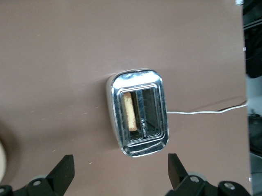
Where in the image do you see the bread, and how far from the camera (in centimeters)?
[129,111], 44.1 centimeters

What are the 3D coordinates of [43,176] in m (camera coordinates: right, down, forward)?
(-0.314, 0.283, 0.569)

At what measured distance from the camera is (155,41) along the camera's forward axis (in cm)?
62.1

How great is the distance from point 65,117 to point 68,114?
0.015 metres

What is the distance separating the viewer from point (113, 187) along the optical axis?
635mm

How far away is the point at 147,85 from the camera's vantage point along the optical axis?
440 mm

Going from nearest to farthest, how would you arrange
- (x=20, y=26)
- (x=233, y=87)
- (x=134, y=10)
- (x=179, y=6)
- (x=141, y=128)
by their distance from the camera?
(x=141, y=128) < (x=20, y=26) < (x=134, y=10) < (x=179, y=6) < (x=233, y=87)

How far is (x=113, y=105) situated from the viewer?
42.9cm

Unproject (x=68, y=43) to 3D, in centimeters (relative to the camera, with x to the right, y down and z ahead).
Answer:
(-21.6, -19.0, 55.2)

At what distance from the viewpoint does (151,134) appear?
467 millimetres

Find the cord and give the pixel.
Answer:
(205, 112)

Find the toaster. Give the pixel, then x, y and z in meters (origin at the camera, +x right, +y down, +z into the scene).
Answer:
(139, 112), at (0.024, 0.041, 0.446)

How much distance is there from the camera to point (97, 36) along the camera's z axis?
1.873 feet

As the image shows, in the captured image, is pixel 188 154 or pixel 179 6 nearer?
pixel 179 6

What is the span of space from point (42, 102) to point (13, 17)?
0.285 meters

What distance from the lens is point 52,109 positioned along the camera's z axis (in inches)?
21.97

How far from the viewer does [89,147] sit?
1.965ft

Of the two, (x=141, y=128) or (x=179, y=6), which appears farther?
(x=179, y=6)

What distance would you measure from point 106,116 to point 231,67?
1.946 feet

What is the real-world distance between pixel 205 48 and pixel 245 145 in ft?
1.688
